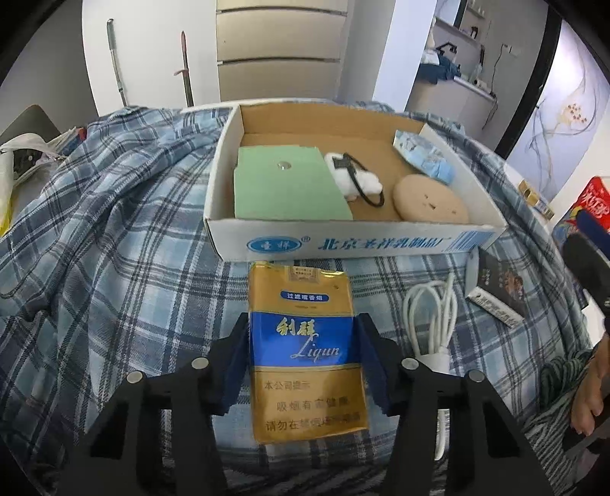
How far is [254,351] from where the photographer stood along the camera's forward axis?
3.74 inches

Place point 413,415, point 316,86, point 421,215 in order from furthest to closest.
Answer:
1. point 316,86
2. point 421,215
3. point 413,415

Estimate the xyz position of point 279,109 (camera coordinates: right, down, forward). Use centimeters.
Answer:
(-2.8, -16.6, 22.5)

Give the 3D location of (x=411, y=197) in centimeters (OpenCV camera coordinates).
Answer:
(9.3, -5.2, 18.4)

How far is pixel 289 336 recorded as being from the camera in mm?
103

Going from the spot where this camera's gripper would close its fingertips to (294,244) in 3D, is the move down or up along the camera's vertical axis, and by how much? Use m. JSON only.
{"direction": "up", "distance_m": 0.042}

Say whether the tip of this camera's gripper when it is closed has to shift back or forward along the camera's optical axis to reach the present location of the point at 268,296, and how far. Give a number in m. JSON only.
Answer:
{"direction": "back", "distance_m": 0.021}

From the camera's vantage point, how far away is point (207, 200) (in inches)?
4.68

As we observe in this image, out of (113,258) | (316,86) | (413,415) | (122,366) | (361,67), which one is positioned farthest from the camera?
(361,67)

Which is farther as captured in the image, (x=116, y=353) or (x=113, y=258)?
(x=113, y=258)

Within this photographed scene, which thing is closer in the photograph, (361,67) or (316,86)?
(316,86)

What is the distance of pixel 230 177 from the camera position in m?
0.166

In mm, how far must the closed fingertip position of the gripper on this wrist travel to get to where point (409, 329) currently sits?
69

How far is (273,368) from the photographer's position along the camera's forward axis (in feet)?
0.305

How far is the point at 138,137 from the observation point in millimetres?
218

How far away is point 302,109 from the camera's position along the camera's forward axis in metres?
0.228

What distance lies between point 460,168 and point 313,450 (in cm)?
28.3

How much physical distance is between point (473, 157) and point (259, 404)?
1.186 ft

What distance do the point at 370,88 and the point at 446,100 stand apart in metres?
0.527

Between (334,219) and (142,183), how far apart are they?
18.8 centimetres

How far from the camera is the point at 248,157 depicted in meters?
0.169

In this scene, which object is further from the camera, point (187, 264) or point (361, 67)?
point (361, 67)

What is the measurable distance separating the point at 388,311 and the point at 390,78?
1323 mm

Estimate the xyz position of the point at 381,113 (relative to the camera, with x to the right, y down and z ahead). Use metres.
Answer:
(0.093, -0.176, 0.237)

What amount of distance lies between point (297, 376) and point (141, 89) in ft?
5.650

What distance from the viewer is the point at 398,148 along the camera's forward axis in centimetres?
23.9

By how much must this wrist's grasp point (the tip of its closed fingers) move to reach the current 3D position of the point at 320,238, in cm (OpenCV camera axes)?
(0.9, -4.6, 0.4)
